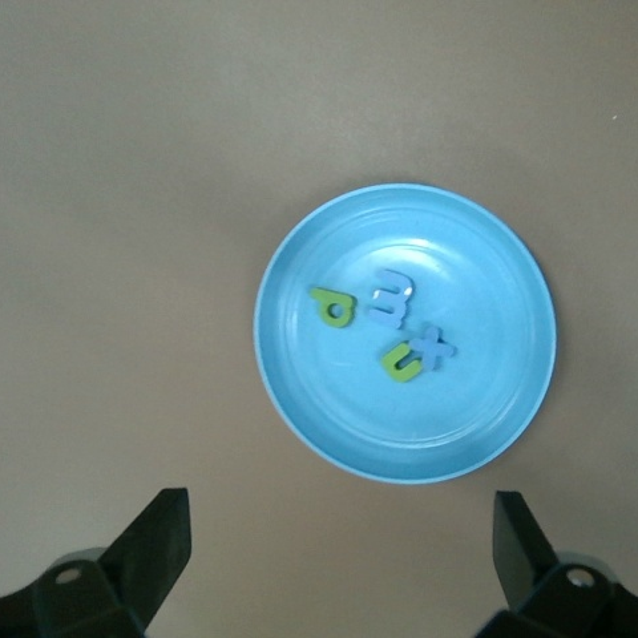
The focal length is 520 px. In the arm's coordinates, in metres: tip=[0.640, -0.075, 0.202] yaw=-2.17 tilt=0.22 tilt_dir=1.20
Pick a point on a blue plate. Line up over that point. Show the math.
Blue plate: pixel (516, 400)
Spot straight below the gripper: (419, 374)
Gap right in the image ≈ 0.065 m
Gap up in the image ≈ -0.012 m
Image right, in the arm's axes = (cos(yaw), sin(yaw)) = (cos(-2.17), sin(-2.17)) = (-0.564, -0.826)
Image up, in the arm's axes = (-sin(yaw), cos(yaw)) = (0.826, -0.564)
Move = gap right × image right + gap up × image up = 0.065 × (-0.564, -0.826) + (-0.012) × (0.826, -0.564) = (-0.047, -0.047) m
Goal = tip + move = (0.640, -0.075) + (-0.047, -0.047) = (0.593, -0.122) m
Length of the move = √((-0.047)² + (-0.047)²) = 0.066 m
Already lined up (within 0.02 m)? 0.066 ≥ 0.02, so no
